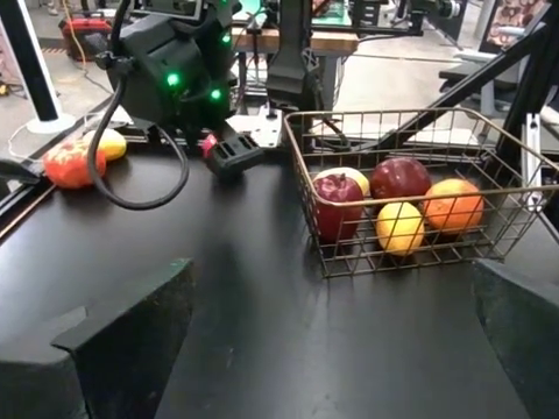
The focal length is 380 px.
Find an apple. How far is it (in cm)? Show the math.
Pixel: (400, 179)
Endpoints: (372, 178), (429, 178)
Apparent size = 429 - 372 = 57 px
Real size ≈ 7.5 cm
Depth = focal length · real size / apparent size = 380 · 7.5 / 57 = 50.0 cm
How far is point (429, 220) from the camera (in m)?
0.47
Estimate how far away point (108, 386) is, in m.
0.07
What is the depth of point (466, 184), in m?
0.48
